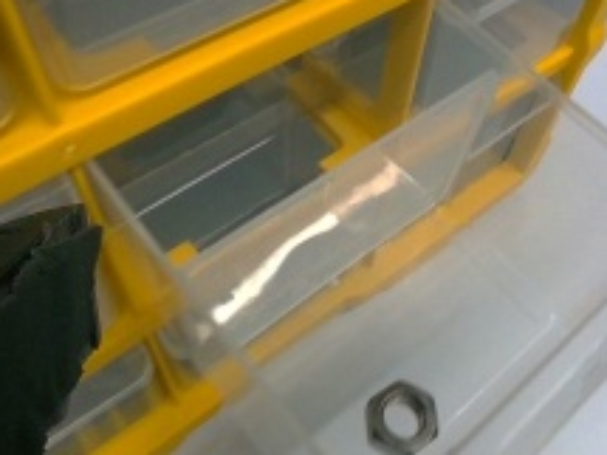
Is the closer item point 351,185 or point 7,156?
point 7,156

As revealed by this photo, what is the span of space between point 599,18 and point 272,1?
203mm

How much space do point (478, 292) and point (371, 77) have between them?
17.0 cm

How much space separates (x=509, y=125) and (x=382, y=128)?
0.07 metres

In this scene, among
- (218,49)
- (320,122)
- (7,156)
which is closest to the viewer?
(7,156)

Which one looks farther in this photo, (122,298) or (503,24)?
(503,24)

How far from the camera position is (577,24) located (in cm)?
28.8

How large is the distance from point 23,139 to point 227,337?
0.06 metres

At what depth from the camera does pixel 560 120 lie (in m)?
0.17

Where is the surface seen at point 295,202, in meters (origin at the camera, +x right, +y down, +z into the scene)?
(-0.002, -0.006, 0.152)

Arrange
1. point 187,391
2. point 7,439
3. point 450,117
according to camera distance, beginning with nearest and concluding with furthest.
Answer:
point 7,439, point 450,117, point 187,391

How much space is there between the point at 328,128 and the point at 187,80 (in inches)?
4.79

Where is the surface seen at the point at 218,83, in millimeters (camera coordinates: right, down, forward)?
(-21, -36, 154)

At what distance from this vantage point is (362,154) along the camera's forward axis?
16.0cm

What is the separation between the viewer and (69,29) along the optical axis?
12.5 cm

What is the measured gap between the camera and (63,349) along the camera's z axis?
82 millimetres

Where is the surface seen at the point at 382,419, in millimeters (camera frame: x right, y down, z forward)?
(25, 59, 189)

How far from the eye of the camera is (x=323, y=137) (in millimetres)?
262

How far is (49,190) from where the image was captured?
5.62 inches

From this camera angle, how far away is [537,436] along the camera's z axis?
12.4 cm

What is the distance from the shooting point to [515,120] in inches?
7.23

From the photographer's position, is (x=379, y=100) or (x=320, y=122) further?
(x=320, y=122)

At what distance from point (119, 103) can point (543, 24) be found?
0.21 meters
